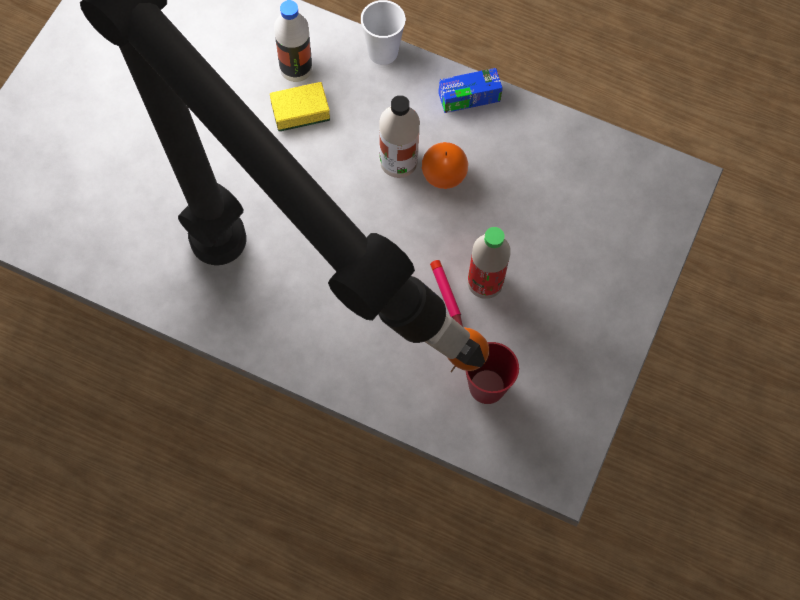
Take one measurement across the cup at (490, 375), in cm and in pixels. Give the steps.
Real size ≈ 9.3 cm
Endpoints: (474, 397), (510, 349)
Size in the image = √((510 − 474)² + (397 − 349)²) = 60 px
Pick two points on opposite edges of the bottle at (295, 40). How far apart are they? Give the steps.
Real size ≈ 5.6 cm
Endpoints: (276, 42), (309, 39)
Size in the image = √((309 − 276)² + (42 − 39)²) = 33 px
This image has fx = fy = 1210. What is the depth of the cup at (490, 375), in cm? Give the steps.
Depth = focal length × real size ÷ size in the image = 1210 × 9.3 ÷ 60 = 187.6 cm
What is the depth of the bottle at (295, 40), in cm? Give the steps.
Depth = focal length × real size ÷ size in the image = 1210 × 5.6 ÷ 33 = 205.3 cm
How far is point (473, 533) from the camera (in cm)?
265.8
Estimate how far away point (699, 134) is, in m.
3.05
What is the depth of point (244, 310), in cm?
198.6
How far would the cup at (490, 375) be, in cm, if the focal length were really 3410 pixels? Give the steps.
Depth = focal length × real size ÷ size in the image = 3410 × 9.3 ÷ 60 = 528.6 cm
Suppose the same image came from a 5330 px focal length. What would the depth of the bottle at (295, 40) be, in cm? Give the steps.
Depth = focal length × real size ÷ size in the image = 5330 × 5.6 ÷ 33 = 904.5 cm
